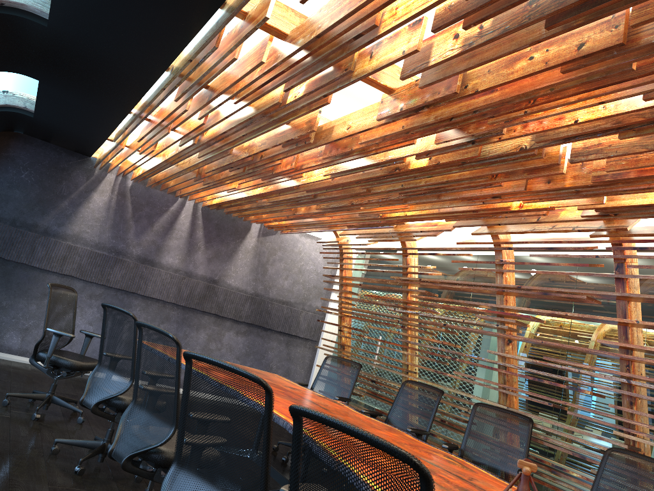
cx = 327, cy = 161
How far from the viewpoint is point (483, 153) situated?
406 centimetres

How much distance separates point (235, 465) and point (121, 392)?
243cm

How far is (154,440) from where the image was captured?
3319mm

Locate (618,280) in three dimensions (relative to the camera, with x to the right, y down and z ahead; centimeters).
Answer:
(247, 101, 475)

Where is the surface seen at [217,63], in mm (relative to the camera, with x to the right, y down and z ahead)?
(-716, -639, 3661)

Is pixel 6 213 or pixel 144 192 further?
pixel 144 192

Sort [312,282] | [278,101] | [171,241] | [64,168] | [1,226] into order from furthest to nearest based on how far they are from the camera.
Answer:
[312,282] > [171,241] > [64,168] > [1,226] > [278,101]

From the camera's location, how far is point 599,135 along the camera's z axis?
10.7 ft

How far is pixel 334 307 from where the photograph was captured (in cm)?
1033

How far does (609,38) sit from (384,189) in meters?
3.30

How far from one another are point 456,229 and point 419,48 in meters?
5.91

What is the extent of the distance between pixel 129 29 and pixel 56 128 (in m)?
4.07

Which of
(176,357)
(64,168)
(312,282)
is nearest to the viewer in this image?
(176,357)

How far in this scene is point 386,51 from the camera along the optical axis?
3.16m

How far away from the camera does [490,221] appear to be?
18.7ft

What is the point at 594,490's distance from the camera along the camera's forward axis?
4.09 metres

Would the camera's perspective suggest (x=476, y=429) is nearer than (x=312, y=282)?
Yes

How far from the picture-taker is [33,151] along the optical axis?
8.34 meters

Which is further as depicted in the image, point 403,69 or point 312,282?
point 312,282

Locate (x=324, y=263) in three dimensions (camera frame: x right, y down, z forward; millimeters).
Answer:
(-42, 1893, 10439)

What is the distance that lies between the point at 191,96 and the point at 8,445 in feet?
10.2

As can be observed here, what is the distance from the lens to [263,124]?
4636 millimetres

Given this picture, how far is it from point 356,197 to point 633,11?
410cm
